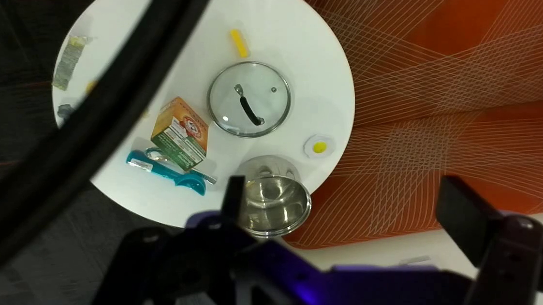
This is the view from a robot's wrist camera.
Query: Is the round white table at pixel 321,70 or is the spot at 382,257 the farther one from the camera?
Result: The spot at 382,257.
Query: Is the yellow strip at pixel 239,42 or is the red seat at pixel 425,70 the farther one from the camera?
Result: The red seat.
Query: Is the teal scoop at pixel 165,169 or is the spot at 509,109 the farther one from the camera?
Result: The spot at 509,109.
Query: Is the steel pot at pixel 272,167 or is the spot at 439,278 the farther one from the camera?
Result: The steel pot at pixel 272,167.
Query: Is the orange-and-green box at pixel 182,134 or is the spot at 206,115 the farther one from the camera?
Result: The spot at 206,115.
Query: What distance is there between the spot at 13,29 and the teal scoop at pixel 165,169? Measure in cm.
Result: Approx. 95.3 centimeters.
